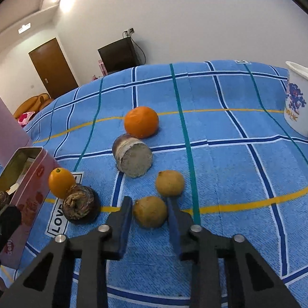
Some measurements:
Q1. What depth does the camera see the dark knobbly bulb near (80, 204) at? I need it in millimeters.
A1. 117 mm from the camera.

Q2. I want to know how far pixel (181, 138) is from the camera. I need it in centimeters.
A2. It's 17.9 cm away.

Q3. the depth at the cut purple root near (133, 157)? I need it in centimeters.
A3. It's about 14.2 cm away.

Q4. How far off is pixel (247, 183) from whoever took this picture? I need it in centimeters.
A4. That's 11.6 cm.

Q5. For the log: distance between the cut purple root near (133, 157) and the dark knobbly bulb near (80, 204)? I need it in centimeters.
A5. About 6.8 cm, straight-line.

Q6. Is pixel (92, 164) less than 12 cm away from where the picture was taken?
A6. no

